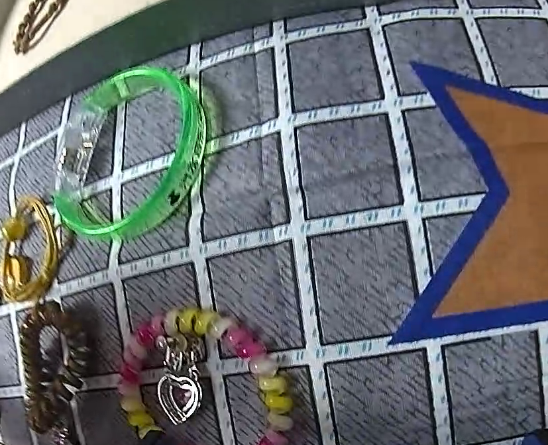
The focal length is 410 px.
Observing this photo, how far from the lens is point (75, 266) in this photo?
168 millimetres

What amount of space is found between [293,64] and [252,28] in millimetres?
31

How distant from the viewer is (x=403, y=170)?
0.444 ft

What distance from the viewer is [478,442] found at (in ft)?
0.354

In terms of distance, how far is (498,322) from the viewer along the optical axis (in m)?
0.115

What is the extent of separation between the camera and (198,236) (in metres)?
0.151

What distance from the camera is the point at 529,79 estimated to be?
5.12 inches

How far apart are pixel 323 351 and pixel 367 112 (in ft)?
0.285

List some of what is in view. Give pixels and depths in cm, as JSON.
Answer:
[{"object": "silver heart charm", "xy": [179, 398], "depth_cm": 14.2}]

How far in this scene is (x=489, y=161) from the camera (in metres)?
0.127

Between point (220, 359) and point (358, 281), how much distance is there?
0.057m

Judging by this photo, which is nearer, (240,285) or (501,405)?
(501,405)

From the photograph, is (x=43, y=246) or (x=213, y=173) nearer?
(x=213, y=173)

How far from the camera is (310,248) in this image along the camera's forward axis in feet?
0.454

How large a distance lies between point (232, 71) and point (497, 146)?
4.25 inches

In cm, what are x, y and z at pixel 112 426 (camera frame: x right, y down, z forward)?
(-7.2, 8.1, 14.9)

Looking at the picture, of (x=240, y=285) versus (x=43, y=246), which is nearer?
(x=240, y=285)

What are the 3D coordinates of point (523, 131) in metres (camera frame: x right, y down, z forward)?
(0.087, -0.038, 0.126)
